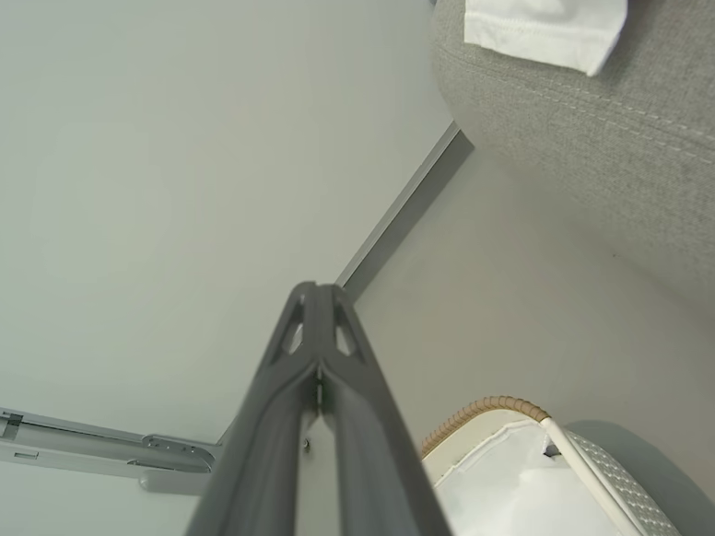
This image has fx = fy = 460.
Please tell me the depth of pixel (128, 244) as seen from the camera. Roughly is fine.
68 centimeters
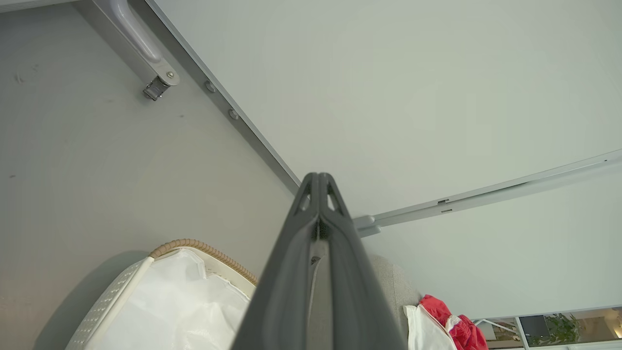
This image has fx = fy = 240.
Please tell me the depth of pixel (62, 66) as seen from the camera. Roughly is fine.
42 centimeters
